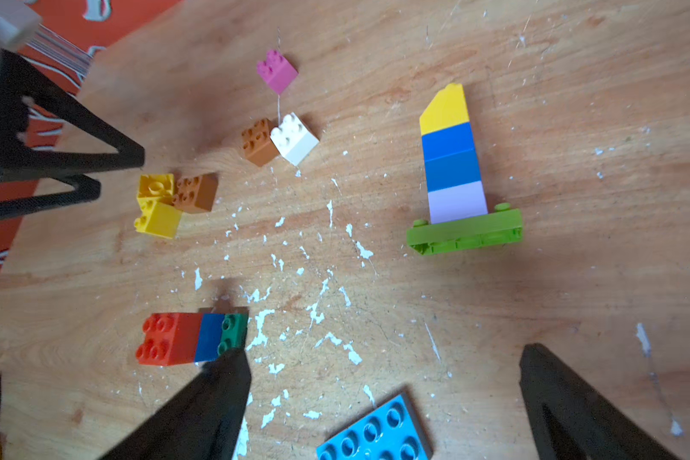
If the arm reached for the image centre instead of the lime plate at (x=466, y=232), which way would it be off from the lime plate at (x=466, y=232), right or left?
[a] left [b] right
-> [a]
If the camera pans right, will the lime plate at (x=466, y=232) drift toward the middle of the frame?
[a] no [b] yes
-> [b]
